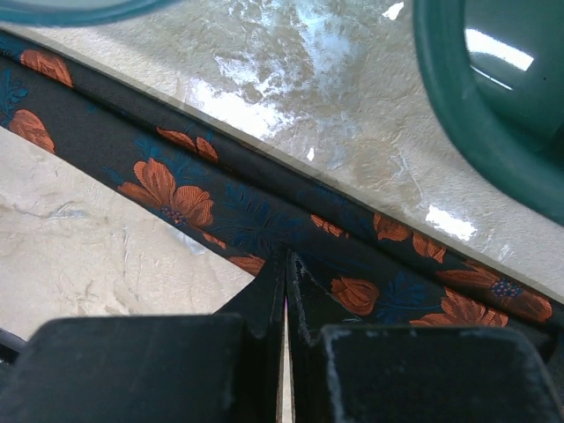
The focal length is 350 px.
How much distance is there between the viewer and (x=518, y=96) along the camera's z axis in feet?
0.353

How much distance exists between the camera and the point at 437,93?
11.5cm

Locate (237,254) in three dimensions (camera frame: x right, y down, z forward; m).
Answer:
(-0.022, 0.016, 0.150)

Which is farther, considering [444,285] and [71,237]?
[71,237]

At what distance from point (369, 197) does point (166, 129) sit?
8.6 cm

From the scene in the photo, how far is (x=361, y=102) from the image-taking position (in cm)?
12.2

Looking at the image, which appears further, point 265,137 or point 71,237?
point 71,237

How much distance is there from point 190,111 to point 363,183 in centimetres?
7.4

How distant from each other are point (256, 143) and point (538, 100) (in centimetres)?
9.6

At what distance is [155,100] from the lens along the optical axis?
140 millimetres

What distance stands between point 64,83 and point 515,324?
207 millimetres

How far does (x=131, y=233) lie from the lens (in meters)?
0.172

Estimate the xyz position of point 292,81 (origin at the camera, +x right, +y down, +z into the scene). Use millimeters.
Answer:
(1, -49, 125)

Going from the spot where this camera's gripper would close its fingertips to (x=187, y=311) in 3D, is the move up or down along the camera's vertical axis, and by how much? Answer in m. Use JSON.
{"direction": "down", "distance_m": 0.032}

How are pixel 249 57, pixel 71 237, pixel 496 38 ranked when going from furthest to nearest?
pixel 71 237 > pixel 249 57 > pixel 496 38

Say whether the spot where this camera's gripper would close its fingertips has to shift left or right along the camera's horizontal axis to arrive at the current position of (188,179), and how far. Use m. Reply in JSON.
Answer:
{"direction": "left", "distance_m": 0.040}

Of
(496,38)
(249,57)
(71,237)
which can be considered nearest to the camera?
(496,38)

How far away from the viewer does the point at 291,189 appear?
0.138 m

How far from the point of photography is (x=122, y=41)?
13.4cm

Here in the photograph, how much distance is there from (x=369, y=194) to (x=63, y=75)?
0.135 m

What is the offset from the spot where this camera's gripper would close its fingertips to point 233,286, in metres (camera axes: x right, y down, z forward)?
(-0.025, 0.016, 0.020)

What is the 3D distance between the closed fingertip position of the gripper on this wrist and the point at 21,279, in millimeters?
171

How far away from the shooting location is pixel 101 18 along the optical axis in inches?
5.22

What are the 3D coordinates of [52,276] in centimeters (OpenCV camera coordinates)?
(-13.7, 3.4, 19.8)

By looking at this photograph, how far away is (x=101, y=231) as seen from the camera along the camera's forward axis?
6.91 inches

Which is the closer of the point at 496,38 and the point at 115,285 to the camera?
the point at 496,38
